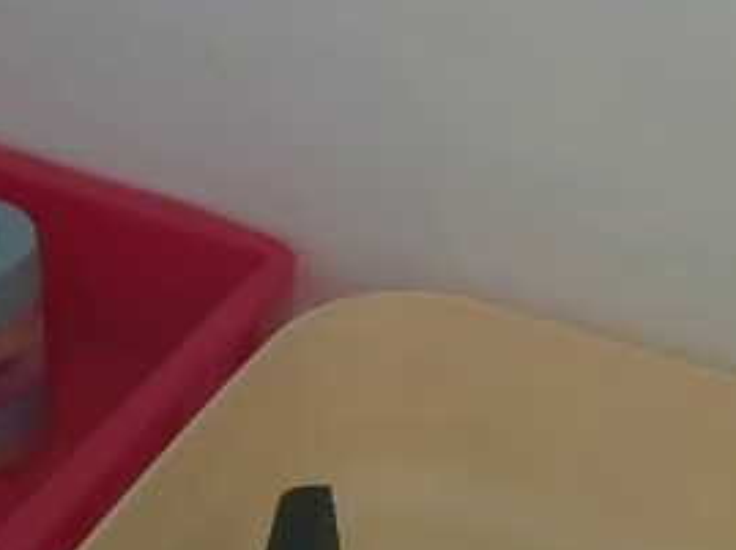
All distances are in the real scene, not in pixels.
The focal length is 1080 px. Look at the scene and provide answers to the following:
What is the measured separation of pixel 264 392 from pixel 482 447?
8.5 centimetres

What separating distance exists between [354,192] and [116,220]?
8.5 cm

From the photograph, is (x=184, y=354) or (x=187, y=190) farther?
(x=187, y=190)

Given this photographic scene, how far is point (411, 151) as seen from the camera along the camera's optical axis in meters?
0.356

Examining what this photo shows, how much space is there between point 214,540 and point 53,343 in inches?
5.55

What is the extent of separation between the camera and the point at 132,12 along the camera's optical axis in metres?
0.373

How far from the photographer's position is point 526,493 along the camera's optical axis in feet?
1.191

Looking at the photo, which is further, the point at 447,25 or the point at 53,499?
the point at 447,25

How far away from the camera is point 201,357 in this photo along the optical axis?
1.071 ft

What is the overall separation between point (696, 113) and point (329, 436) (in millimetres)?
156

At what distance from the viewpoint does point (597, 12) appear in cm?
30.3

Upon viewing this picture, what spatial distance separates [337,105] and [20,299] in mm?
115

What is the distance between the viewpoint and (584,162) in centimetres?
33.0

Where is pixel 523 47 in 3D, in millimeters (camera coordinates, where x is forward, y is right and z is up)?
(320, 47, 68)

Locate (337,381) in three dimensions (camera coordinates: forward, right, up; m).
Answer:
(0.349, -0.009, -0.034)

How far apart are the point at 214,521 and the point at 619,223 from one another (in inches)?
5.95

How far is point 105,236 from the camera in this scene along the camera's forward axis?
39.7cm

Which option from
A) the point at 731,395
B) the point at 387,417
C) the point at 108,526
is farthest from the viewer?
the point at 387,417

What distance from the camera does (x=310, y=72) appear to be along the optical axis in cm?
35.7

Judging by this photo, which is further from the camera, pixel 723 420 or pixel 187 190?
pixel 187 190

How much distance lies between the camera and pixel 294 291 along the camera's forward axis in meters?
0.399

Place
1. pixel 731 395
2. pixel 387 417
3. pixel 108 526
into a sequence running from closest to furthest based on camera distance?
1. pixel 108 526
2. pixel 731 395
3. pixel 387 417

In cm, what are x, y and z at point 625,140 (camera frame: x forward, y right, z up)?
(32.0, 7.8, 4.1)
